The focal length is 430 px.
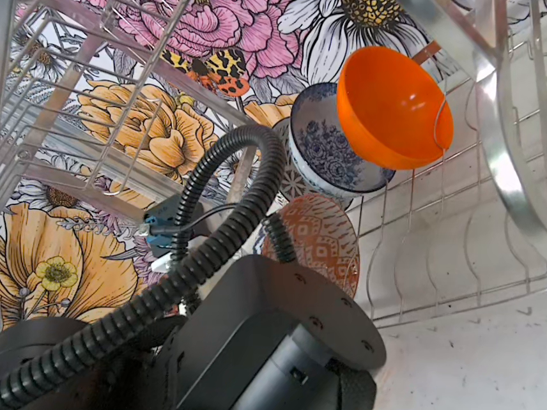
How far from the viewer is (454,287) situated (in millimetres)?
345

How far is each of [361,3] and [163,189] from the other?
60.4cm

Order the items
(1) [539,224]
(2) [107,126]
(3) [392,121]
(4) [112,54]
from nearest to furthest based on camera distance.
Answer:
(1) [539,224] < (3) [392,121] < (4) [112,54] < (2) [107,126]

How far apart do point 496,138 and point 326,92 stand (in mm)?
275

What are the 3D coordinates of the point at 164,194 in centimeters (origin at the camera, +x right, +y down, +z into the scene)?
(-22.5, -1.8, 95.2)

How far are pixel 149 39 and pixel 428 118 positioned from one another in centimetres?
42.5

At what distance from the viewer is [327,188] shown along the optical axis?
0.39m

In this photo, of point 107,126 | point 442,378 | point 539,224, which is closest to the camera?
point 539,224

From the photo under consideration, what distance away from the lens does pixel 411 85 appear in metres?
0.39

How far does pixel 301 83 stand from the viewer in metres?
0.61

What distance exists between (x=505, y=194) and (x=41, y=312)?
818mm

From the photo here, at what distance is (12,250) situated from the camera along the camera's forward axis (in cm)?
80.4

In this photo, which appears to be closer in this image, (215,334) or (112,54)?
(215,334)

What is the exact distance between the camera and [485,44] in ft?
0.62

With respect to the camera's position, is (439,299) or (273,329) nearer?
(273,329)

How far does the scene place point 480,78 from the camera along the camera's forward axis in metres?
0.19

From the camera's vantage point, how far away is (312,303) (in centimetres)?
16.5

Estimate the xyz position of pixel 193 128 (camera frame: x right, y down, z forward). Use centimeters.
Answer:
(-13.3, -12.3, 77.5)

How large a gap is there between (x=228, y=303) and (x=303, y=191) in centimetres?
27.0

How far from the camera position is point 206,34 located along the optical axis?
0.59 metres

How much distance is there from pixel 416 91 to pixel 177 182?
0.67 m

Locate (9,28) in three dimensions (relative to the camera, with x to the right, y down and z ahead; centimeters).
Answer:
(-8.6, -5.5, 15.6)

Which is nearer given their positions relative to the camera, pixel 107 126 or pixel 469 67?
pixel 469 67
